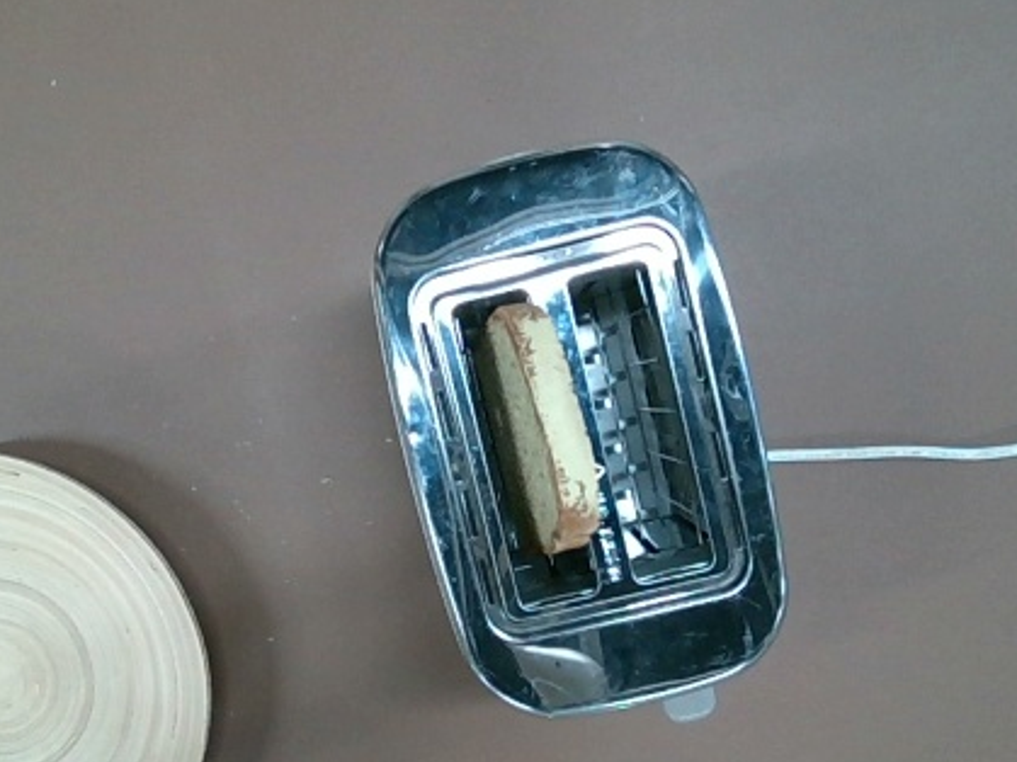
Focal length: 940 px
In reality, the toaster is 6.2 inches wide.
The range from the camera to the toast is 15.3 inches.
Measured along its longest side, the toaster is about 9.7 inches.
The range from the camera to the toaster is 16.4 inches.
